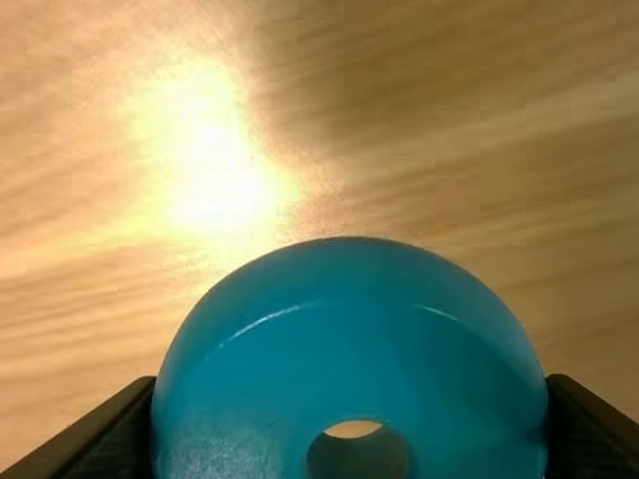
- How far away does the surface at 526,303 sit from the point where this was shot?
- about 20.3 centimeters
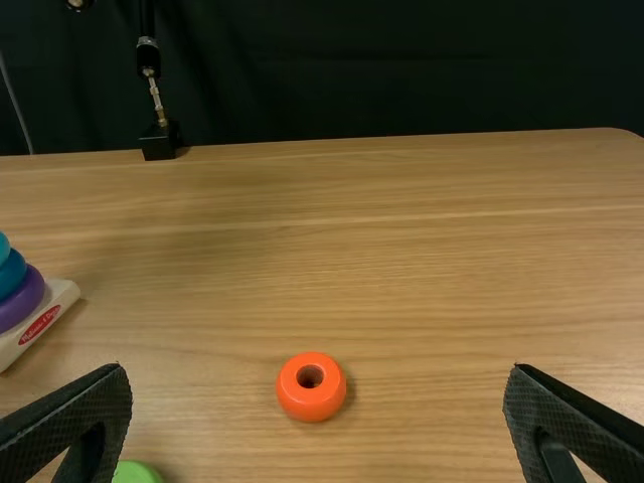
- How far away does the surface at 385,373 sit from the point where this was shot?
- about 26.4 centimeters
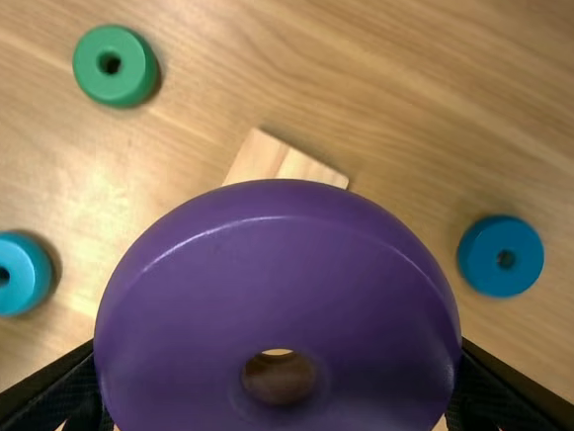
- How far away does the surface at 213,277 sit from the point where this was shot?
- about 6.7 centimeters
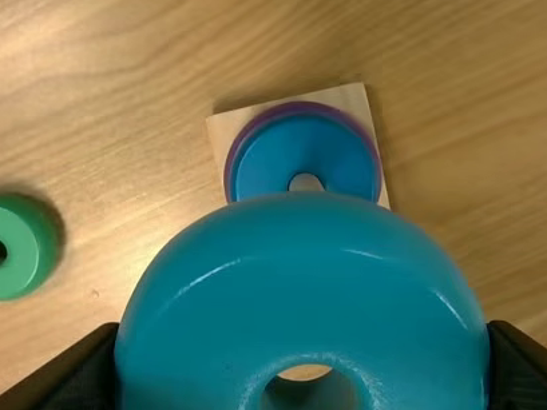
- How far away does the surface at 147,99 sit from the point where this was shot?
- about 28.4 centimeters
